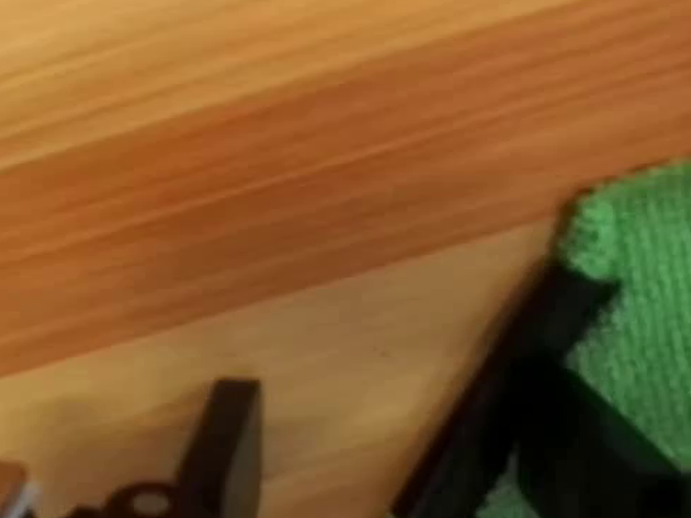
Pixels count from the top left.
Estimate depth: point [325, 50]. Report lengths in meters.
0.153 m
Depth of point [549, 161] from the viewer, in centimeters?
16.7 cm
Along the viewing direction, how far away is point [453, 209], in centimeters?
16.6 cm
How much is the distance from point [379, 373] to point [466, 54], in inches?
2.1 in
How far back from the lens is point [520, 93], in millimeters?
162 mm
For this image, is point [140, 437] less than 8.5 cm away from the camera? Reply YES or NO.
NO
